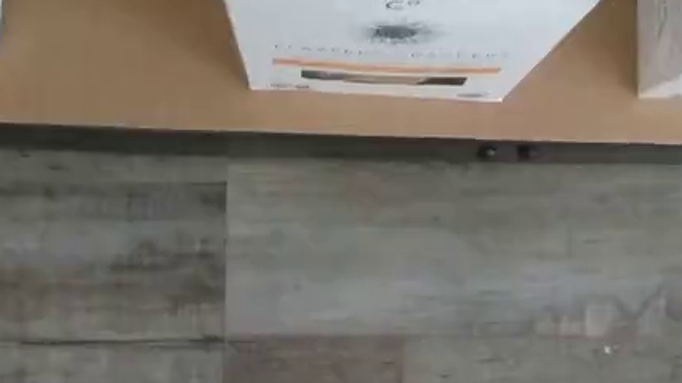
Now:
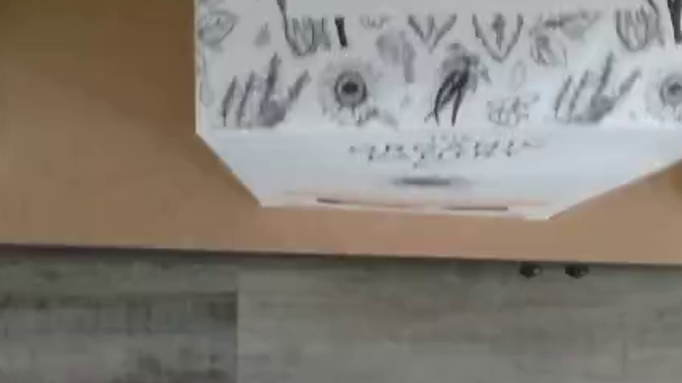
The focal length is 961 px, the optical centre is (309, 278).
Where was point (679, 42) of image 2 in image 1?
out of view
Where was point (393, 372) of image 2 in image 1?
[365, 253]
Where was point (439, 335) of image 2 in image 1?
[407, 220]
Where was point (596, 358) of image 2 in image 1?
[545, 239]
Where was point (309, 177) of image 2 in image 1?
[298, 31]
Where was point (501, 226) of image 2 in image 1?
[461, 107]
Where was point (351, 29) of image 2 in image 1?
out of view
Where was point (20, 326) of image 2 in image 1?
[29, 211]
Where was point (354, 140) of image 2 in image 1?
out of view
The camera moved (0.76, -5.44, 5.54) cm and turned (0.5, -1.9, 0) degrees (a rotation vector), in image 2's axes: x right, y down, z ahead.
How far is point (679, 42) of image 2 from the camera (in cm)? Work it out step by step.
In image 1: out of view, so can't triangulate
Estimated depth ≈ 20.9 cm
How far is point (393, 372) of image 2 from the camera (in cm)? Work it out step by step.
In image 1: (365, 253)
Lens distortion: small
Without the rotation = (365, 253) rotated by (-0.5, 1.9, 0) degrees = (397, 261)
Parallax in y = 261 - 372 = -111 px
Pixels from centre = 261 - 278 = -17 px
Depth = (focal length * move down - pixels from centre * move ahead) / parallax = (961 * (-5.44) - (-17) * 5.54) / (-111) = (-5227.84 - (-94.18)) / (-111) = -5133.66 / (-111) = 46.2 cm
